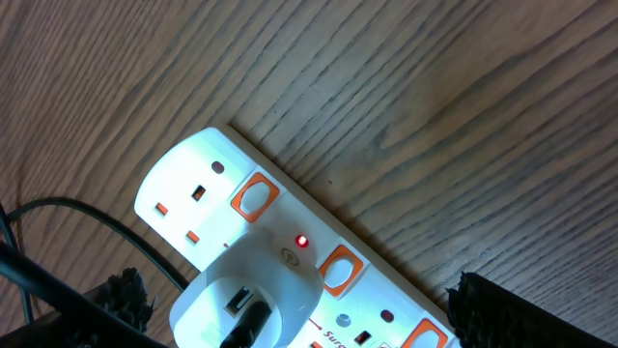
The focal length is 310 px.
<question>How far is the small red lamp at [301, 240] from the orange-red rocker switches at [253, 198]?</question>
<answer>3.1 centimeters</answer>
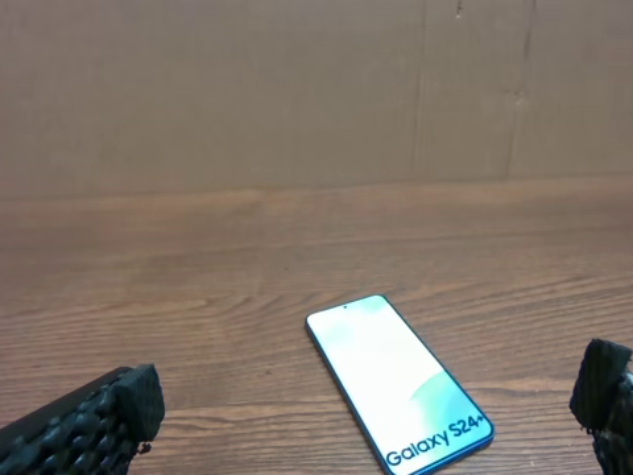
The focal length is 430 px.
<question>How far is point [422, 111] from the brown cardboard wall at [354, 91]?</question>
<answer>9.8 centimeters</answer>
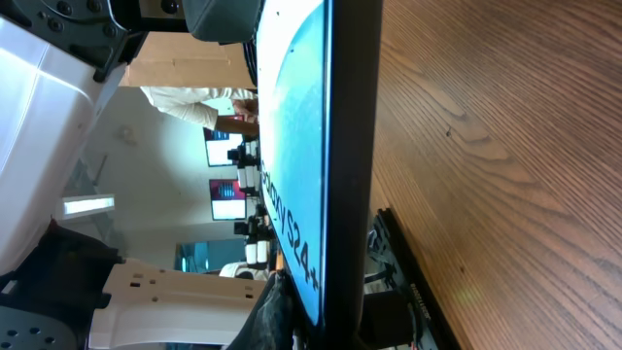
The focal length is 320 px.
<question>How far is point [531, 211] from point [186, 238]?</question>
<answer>456.6 centimeters</answer>
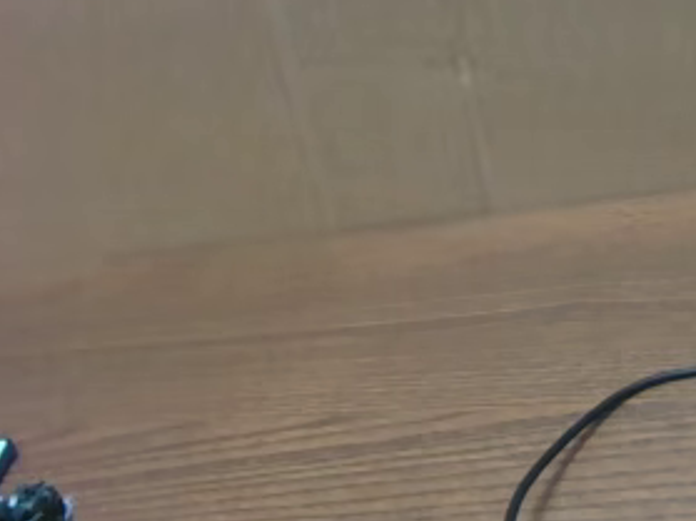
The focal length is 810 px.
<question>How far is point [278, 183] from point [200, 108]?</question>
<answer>8.8 centimeters</answer>
